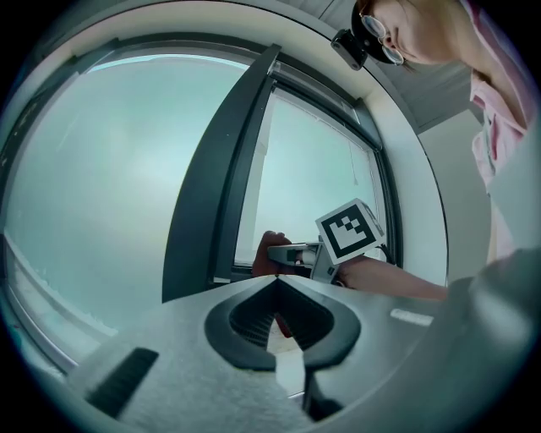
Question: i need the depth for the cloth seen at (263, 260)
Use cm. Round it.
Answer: 24 centimeters

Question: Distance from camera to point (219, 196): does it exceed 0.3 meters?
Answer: no

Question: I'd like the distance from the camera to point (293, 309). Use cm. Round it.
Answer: 8 centimeters

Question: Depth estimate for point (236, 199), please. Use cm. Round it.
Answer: 26 centimeters

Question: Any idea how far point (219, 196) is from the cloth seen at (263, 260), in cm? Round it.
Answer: 14 centimeters

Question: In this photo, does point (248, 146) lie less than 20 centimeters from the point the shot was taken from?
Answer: no

